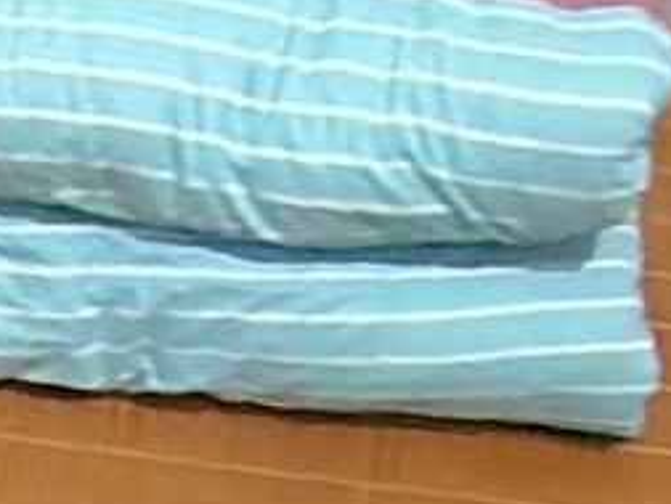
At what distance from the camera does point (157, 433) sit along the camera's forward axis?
1.178 m

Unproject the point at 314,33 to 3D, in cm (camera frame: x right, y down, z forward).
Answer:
(-1.5, -15.2, 107.5)

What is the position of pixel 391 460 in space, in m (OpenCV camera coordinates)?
(0.041, 0.158, 1.185)

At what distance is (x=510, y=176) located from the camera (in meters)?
1.062

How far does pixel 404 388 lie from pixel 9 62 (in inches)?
15.15

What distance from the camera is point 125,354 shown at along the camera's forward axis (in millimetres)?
1132

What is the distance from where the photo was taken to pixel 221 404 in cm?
121.3

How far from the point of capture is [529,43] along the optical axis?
107.6cm

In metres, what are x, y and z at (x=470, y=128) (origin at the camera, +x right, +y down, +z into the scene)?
(0.089, -0.083, 1.052)

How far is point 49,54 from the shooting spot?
1026 millimetres

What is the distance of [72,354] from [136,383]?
5.4cm

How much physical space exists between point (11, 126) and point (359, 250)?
0.854ft

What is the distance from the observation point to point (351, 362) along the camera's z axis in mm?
1144

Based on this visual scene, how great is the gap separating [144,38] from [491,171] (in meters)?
0.252

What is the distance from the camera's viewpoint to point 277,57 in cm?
106.5

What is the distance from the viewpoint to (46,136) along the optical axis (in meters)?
1.039

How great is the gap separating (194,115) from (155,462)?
28.4 cm
